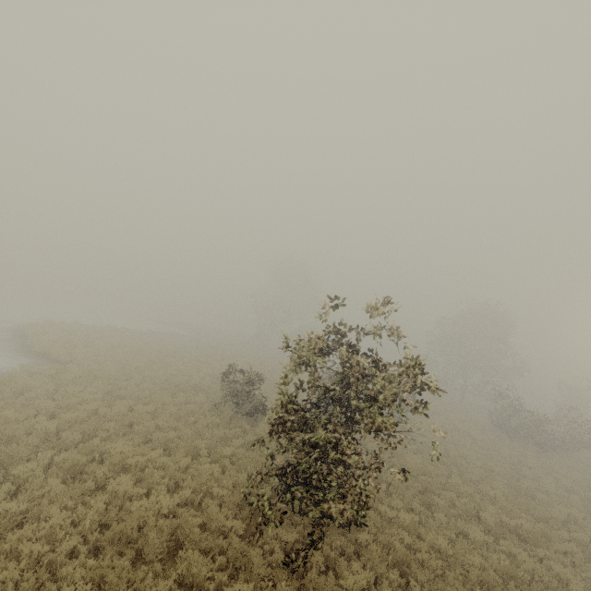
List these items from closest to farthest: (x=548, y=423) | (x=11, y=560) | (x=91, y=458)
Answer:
(x=11, y=560), (x=91, y=458), (x=548, y=423)

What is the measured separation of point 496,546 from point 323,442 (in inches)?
344

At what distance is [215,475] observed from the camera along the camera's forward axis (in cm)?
989

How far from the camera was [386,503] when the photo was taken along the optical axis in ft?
36.2

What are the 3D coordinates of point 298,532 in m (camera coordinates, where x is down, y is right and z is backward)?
(6.86, 0.09, -8.55)

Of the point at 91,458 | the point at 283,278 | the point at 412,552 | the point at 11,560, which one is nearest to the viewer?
the point at 11,560

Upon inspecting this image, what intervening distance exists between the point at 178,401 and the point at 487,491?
1635cm

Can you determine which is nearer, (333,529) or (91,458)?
(333,529)

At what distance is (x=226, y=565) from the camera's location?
281 inches

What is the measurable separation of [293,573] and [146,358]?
21.3 meters

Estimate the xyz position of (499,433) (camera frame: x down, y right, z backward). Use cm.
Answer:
(1248, 1840, -2670)

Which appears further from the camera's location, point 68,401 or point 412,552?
point 68,401

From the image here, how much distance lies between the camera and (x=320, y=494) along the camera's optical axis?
22.0 ft

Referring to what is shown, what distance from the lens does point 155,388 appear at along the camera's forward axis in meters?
17.1

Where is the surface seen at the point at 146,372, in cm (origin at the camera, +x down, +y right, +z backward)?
(527, -1019, -2019)

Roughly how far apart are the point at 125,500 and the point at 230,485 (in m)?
3.15

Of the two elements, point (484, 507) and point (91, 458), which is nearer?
point (91, 458)

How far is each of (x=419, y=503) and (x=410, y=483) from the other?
1.03 metres

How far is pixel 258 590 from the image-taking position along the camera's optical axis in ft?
19.9

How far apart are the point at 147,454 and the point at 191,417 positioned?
13.9ft
